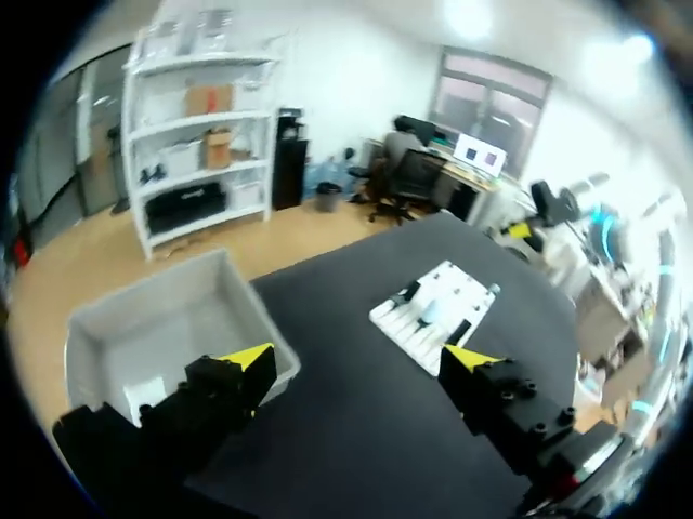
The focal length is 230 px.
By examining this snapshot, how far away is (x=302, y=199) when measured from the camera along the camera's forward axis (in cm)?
223.3

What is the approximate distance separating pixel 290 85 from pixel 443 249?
6.738 feet

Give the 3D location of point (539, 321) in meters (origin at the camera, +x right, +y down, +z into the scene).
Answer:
(0.484, 0.152, 0.444)

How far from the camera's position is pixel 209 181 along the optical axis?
5.318ft

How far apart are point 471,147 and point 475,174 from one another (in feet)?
1.055

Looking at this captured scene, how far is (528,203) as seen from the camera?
69.29 inches

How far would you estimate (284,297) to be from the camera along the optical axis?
1.227 ft

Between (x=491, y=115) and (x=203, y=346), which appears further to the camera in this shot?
(x=491, y=115)

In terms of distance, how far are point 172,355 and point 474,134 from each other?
336.3 centimetres

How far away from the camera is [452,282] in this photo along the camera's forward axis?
1.611 feet

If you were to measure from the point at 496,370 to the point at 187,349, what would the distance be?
0.364m

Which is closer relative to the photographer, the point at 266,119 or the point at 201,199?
the point at 201,199

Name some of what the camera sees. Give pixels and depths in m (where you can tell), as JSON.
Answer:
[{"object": "board", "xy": [433, 314], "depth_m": 0.352}, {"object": "box", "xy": [164, 324]}]

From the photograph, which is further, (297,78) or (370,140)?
(370,140)

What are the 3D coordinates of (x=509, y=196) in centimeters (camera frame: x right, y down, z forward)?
(179.4, -80.2, 215.2)

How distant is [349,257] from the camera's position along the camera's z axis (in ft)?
1.637

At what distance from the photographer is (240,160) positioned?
1.510m

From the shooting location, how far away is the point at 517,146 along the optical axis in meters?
1.995
